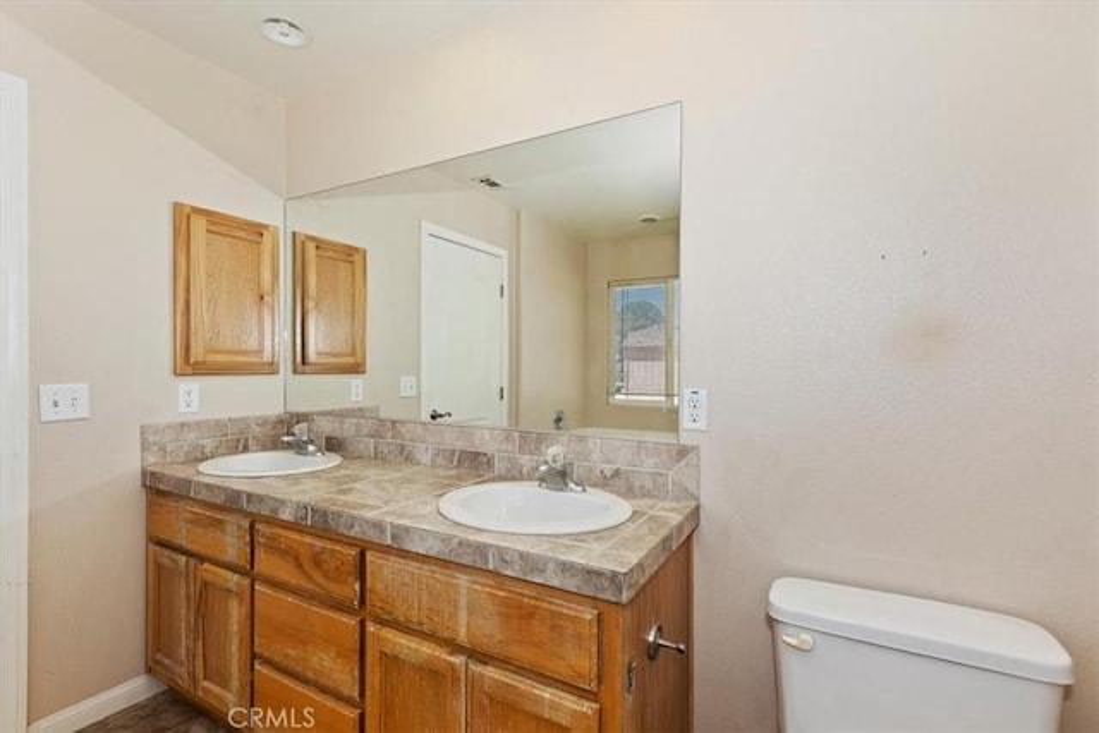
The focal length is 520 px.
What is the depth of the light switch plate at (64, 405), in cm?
167.1
